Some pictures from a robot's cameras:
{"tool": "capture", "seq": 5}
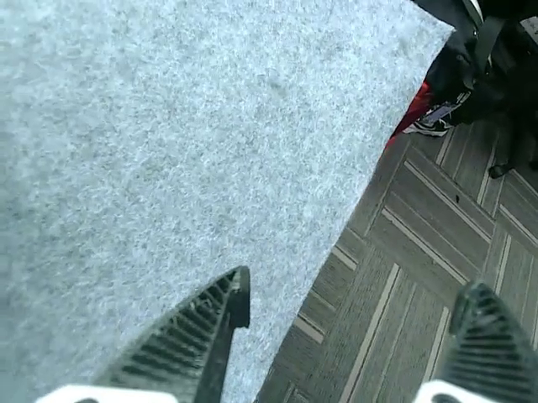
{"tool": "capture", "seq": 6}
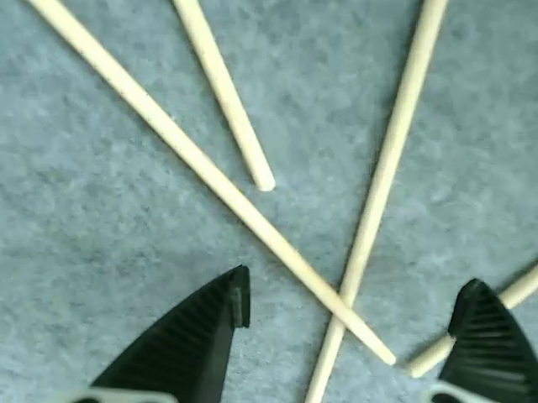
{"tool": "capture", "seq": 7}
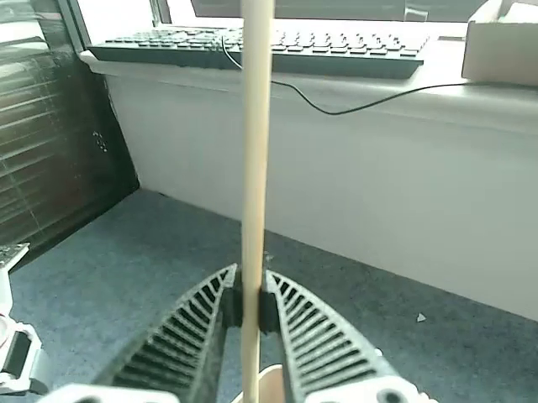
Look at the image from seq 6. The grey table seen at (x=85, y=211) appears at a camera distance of 0.130 m.
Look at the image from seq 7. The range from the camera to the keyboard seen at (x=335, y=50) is 0.417 m.
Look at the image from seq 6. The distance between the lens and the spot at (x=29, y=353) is 0.151 m.
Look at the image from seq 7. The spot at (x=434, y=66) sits 0.402 m from the camera.
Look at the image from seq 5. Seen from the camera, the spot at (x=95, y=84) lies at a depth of 0.203 m.
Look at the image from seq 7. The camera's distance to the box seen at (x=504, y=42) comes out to 0.321 m.
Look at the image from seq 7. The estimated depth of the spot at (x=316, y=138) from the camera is 0.478 m.
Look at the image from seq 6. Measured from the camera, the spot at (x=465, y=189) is 0.138 m away.
